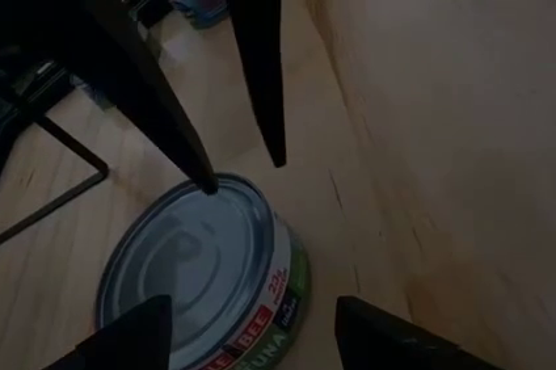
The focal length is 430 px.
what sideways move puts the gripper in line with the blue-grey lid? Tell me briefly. 2.0 cm left, approximately.
